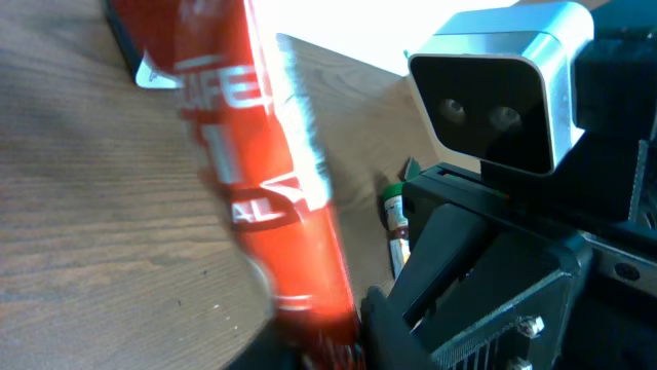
> Which of the point at (423, 168) or the point at (478, 260) is the shorter distance from the camera? Answer in a sentence.
The point at (478, 260) is nearer the lens.
> Is the point at (388, 154) in excess of 45 centimeters from the lens? Yes or no?
yes
> I'm wondering how far the point at (388, 154) is from the point at (62, 217). A rough figure will do. Answer in a sentence.
That's roughly 61 centimeters.
> What is the depth separation between the point at (278, 297) and the point at (100, 63), the farther of the two? A rough figure will do. Tell me briefly.
by 27 centimeters
> What distance separates the point at (423, 168) from the point at (478, 260)? A rough figure will do. Tell me briefly.
Approximately 81 centimeters.
> Could you estimate how far the point at (62, 217) is from the camera? A rough figure will do. Tell me briefly.
Somewhere near 27 centimeters.
> What depth does the camera see the point at (206, 286) at? A rough figure will do. Answer in a sentence.
The point at (206, 286) sits about 34 centimeters away.
